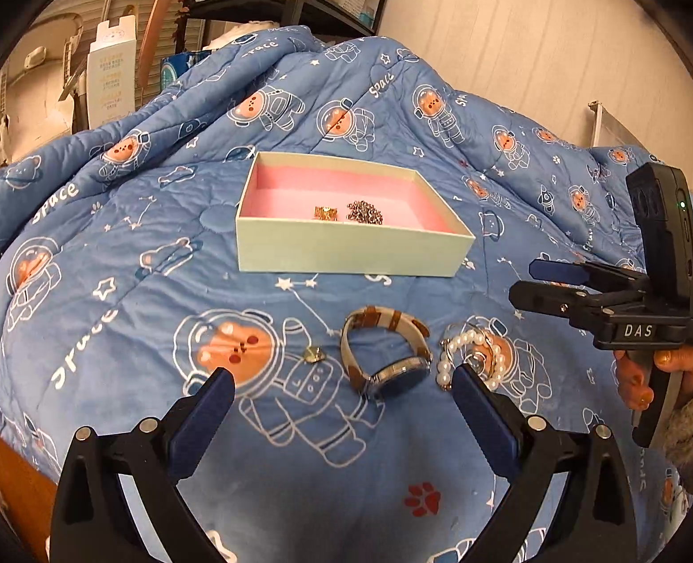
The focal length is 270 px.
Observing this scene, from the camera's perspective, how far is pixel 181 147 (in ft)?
1.04

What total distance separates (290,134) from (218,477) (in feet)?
1.41

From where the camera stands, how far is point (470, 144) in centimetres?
46.2

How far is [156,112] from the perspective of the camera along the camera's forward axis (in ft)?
0.85

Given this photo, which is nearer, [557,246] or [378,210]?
[378,210]

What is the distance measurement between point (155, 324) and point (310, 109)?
14.99 inches

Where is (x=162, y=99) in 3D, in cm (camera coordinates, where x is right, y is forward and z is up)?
(-31.0, 30.5, 31.3)

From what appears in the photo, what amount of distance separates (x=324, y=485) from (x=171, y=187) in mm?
338

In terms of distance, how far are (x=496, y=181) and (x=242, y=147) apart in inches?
19.76

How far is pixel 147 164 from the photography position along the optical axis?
284mm

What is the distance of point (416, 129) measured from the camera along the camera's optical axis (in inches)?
17.83

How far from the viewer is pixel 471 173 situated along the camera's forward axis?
0.50m

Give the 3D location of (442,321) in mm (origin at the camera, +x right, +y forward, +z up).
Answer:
(77, 209, -32)

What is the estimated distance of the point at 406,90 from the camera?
41.3 cm

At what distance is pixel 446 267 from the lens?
24.3cm

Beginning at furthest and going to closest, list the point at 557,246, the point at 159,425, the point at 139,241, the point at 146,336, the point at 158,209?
1. the point at 557,246
2. the point at 158,209
3. the point at 139,241
4. the point at 146,336
5. the point at 159,425

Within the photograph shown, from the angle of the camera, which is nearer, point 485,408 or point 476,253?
point 485,408

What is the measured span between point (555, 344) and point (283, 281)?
0.28 m

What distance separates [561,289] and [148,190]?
0.41 m

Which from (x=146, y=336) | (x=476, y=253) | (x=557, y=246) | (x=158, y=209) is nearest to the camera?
(x=146, y=336)

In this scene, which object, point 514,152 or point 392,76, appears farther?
point 514,152

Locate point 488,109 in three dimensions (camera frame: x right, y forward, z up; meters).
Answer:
(0.323, 0.466, 0.393)

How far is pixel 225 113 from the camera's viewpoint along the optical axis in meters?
0.35
